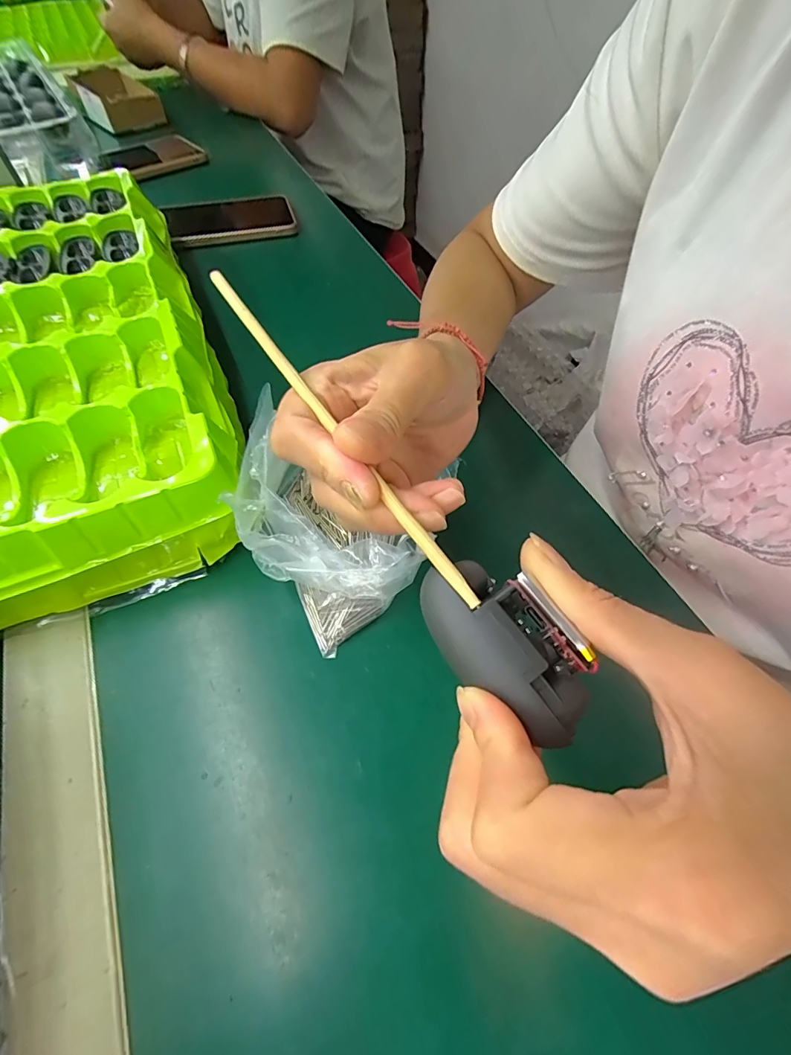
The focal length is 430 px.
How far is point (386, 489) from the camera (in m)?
0.168
